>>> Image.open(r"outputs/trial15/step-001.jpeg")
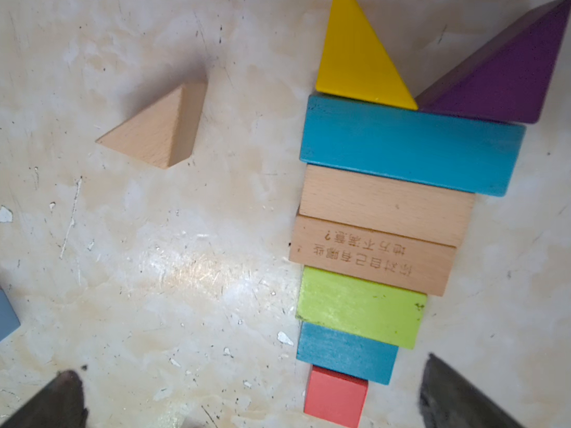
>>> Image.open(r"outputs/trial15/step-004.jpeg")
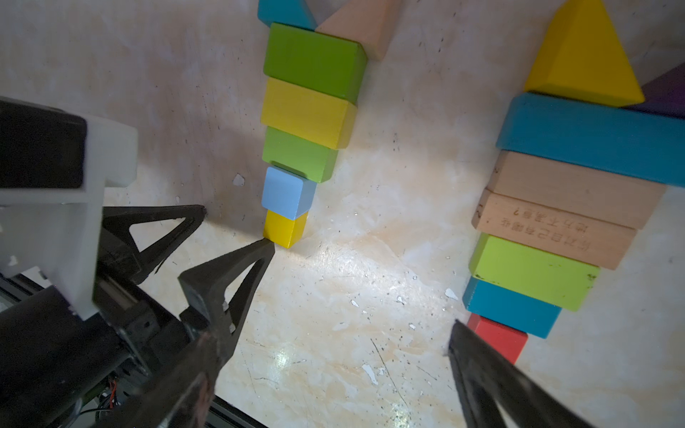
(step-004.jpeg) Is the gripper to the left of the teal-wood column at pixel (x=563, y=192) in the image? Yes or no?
yes

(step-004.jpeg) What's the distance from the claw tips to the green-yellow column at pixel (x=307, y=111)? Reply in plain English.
The green-yellow column at pixel (x=307, y=111) is 129 mm away.

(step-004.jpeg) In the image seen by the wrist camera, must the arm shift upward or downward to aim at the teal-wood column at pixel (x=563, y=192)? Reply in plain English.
Camera frame says up.

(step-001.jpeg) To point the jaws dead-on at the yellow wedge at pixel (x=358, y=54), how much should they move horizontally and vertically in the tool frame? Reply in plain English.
Shift it 40 mm right and 70 mm up.

